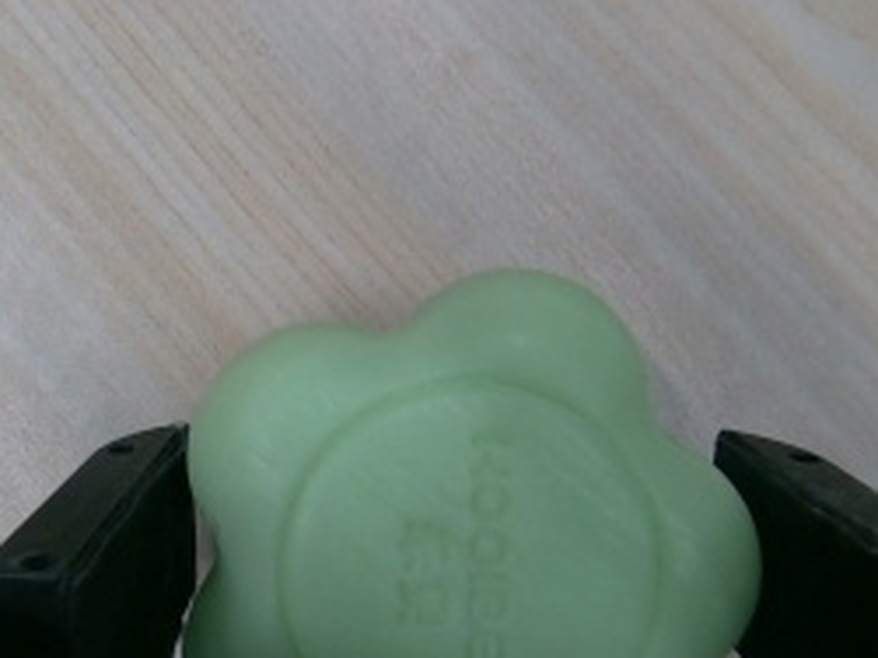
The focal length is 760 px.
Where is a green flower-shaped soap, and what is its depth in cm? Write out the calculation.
Location: (484, 575)
Edges: (218, 553), (753, 553)
Size in the image = 753 − 218 = 535 px
Real size ≈ 5.0 cm
Depth = focal length × real size / size in the image = 760 × 5.0 / 535 = 7.1 cm
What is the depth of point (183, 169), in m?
0.111
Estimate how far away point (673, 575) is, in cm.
6.7
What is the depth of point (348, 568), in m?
0.065
